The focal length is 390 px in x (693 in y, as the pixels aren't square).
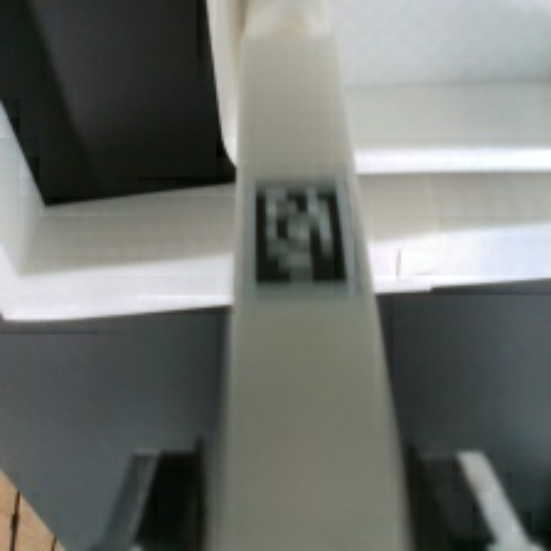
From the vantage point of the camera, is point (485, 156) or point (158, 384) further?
point (158, 384)

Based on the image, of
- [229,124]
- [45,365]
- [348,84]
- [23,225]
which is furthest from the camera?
[45,365]

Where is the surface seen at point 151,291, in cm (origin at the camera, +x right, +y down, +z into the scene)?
(-6.5, 0.6, 19.7)

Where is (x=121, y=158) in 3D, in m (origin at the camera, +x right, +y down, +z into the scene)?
(-0.081, -0.033, 0.200)

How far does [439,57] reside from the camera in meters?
0.166

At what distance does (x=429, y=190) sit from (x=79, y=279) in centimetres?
17.0

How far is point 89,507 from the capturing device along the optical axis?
15.03 inches

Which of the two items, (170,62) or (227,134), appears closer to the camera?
(227,134)

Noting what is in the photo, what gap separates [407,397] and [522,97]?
5.57 inches

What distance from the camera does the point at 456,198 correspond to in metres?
0.170

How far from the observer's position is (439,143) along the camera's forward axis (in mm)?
174

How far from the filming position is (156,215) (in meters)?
0.203

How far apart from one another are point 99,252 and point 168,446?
0.153 m

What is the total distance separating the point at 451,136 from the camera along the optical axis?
0.178 meters

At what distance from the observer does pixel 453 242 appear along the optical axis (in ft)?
0.570

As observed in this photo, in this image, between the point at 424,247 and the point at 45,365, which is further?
the point at 45,365

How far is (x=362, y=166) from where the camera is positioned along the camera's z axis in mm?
166

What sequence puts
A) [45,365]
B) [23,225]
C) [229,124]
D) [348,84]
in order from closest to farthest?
[229,124] < [348,84] < [23,225] < [45,365]

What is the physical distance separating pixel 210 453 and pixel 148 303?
146 millimetres

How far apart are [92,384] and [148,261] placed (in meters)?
0.134

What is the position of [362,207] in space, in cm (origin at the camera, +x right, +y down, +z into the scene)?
(3.9, -1.6, 18.0)

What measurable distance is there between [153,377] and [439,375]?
200mm

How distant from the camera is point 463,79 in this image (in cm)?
16.9
